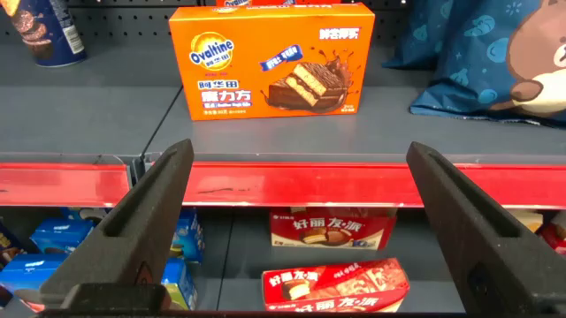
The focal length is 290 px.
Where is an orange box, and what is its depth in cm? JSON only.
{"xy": [269, 60], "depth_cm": 26.8}
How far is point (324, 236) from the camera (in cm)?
57.5
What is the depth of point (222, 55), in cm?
26.3
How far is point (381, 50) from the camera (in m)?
0.450
